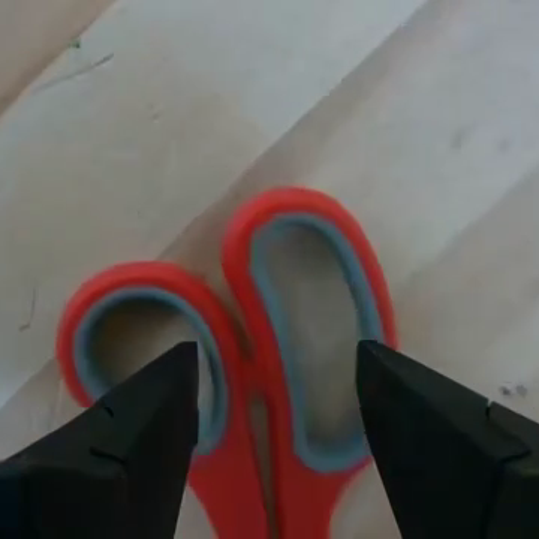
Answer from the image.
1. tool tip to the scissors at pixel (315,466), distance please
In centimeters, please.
3.1
